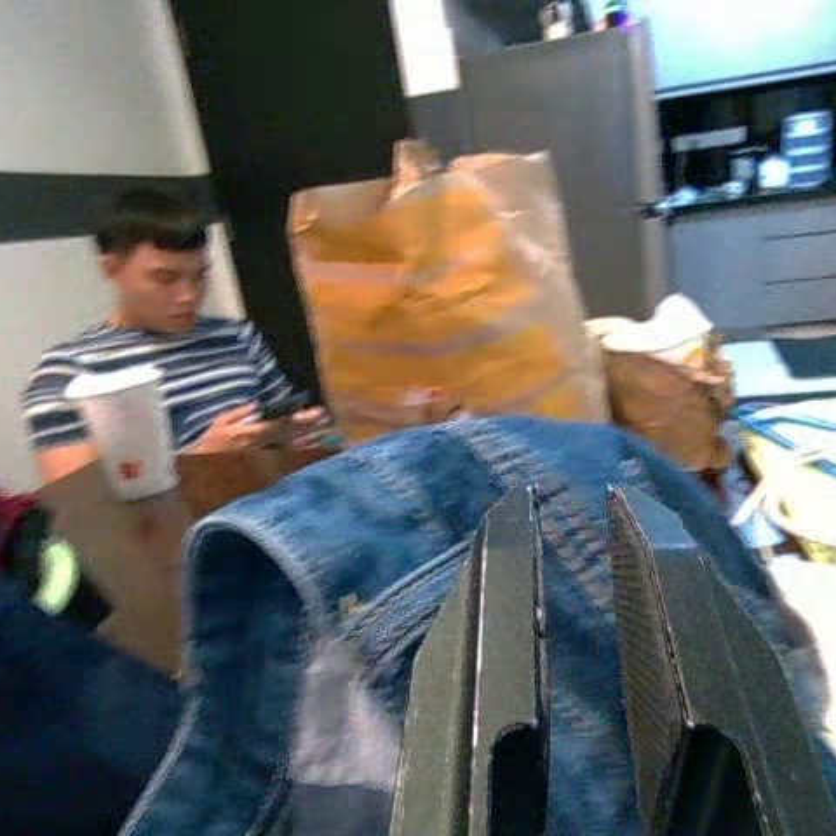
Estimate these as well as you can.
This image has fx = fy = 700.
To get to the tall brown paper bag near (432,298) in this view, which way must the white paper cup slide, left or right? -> right
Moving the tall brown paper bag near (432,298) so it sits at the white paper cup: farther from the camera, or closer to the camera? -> farther
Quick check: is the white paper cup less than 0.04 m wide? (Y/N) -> N
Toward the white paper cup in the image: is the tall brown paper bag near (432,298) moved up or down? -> down
